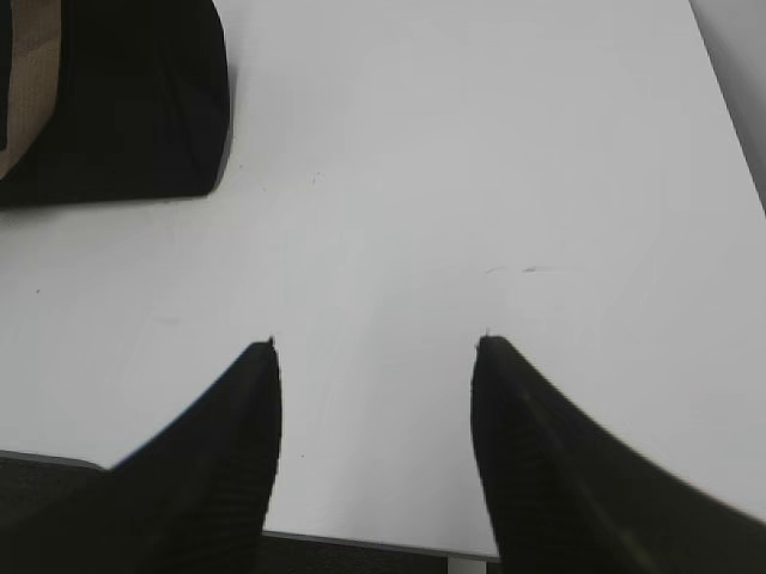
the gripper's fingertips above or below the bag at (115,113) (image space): below
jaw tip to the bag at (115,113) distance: 31.9 centimeters
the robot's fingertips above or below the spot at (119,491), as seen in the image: above
